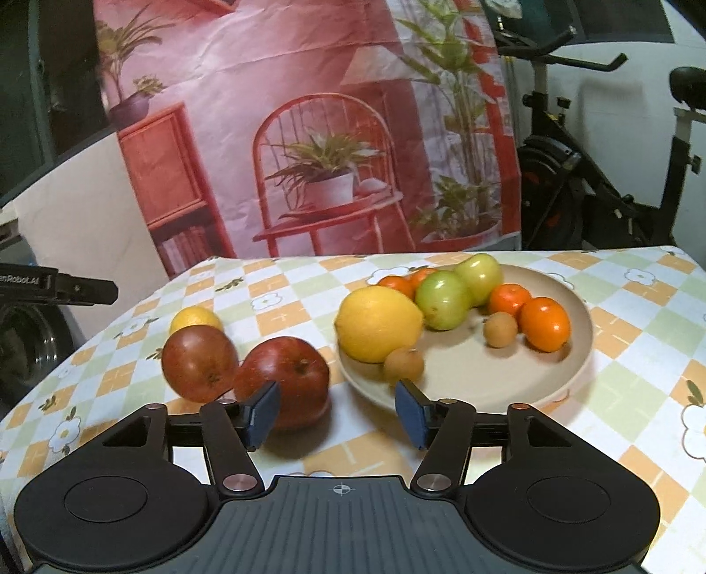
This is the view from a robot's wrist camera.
direct distance the plate at (462, 369)–the small lemon at (376, 321) = 7 cm.
the small lemon at (376, 321) grip opening = 6 cm.
the red apple at (290, 361) to the small brown fruit at (501, 326) dist = 15 cm.
